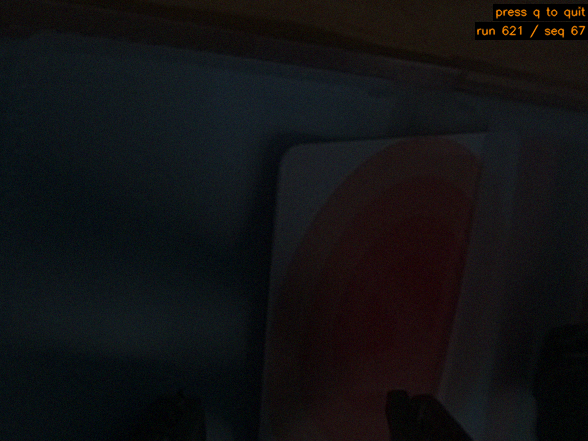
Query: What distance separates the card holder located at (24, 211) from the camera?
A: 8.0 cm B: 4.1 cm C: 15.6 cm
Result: A
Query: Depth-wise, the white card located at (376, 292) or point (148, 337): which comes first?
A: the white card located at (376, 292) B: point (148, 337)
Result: B
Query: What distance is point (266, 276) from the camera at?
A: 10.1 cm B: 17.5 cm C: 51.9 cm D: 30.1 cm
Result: A
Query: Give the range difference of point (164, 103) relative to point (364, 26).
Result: -2.5 cm.
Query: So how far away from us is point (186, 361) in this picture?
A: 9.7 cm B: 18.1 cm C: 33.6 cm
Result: A
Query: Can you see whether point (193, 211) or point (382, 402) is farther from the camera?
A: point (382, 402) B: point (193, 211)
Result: A
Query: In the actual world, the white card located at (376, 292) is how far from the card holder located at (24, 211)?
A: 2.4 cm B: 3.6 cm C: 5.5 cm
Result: C
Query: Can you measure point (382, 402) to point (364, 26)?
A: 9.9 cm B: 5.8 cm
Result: B
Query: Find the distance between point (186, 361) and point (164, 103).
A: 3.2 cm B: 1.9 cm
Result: A
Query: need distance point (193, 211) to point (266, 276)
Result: 1.5 cm.
